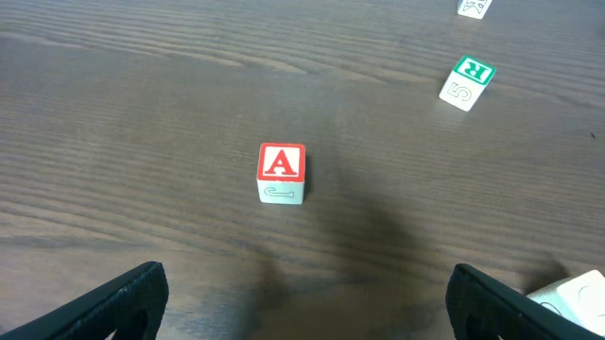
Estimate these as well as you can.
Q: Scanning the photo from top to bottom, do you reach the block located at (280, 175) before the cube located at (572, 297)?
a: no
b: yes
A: b
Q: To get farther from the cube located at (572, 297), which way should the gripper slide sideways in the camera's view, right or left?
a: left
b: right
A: a
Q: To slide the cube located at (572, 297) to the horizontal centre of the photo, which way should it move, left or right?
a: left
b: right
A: a
